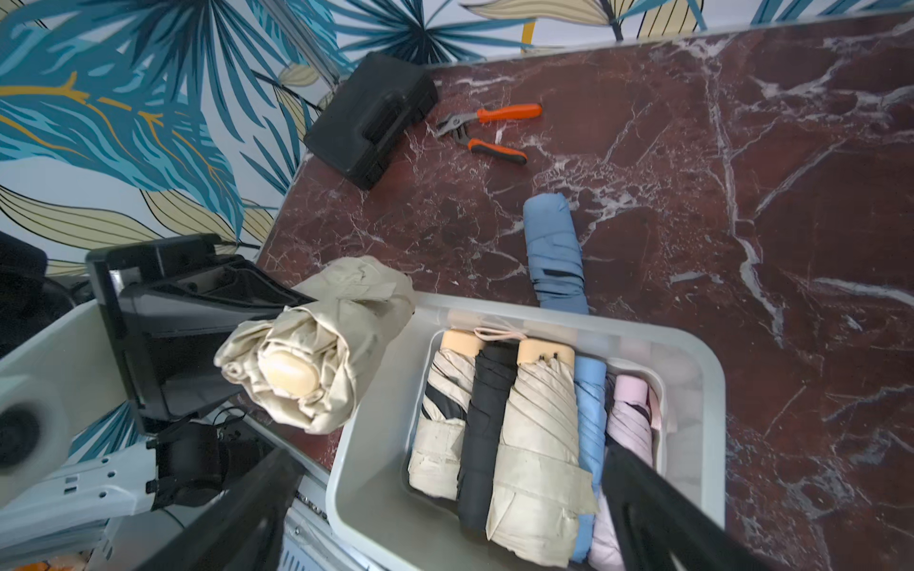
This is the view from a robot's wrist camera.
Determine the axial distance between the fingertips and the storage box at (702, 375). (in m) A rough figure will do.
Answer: 0.11
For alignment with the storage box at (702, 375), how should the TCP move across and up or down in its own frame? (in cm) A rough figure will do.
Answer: 17 right / 6 down
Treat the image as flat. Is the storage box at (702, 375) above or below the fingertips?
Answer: above
